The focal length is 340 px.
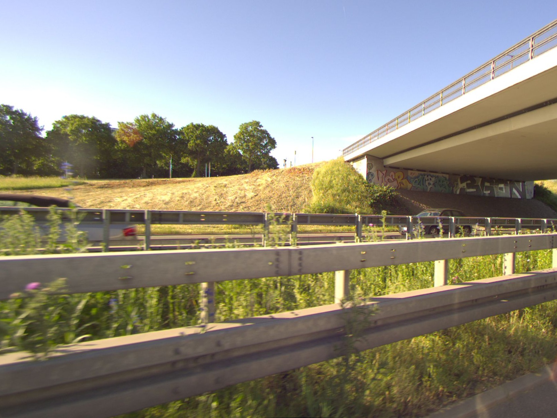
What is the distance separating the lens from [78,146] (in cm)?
6804

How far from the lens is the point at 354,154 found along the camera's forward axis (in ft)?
120

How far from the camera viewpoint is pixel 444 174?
4060cm

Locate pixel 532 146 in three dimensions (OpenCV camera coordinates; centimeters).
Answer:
(1700, -399, 2178)

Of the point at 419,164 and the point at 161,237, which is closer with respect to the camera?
the point at 161,237

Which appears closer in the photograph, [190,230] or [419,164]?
[190,230]

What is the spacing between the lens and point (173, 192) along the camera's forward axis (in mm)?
30333

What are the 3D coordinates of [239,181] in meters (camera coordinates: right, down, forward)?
(-3.69, -2.56, 33.44)

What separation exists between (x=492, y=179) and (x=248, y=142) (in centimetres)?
4127

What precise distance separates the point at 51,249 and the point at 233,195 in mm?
24741

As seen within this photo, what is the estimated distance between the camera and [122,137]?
68.4 meters

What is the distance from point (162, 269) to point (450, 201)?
38931 millimetres

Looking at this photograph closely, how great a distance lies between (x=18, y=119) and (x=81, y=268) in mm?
82942

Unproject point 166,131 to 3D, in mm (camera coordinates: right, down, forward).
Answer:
(-22751, -15162, 71908)

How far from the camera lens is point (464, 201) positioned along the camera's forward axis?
3863 cm

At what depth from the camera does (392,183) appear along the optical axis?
120 feet

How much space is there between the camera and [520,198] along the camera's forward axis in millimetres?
46656

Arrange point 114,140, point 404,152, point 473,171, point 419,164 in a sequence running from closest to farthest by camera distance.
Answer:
point 404,152, point 419,164, point 473,171, point 114,140

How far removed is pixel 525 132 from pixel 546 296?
58.3 feet

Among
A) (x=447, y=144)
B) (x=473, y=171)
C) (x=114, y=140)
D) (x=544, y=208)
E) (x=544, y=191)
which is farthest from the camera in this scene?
(x=114, y=140)

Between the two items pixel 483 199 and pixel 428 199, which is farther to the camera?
pixel 483 199

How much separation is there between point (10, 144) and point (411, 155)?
77472 millimetres

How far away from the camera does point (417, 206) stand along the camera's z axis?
33316 millimetres
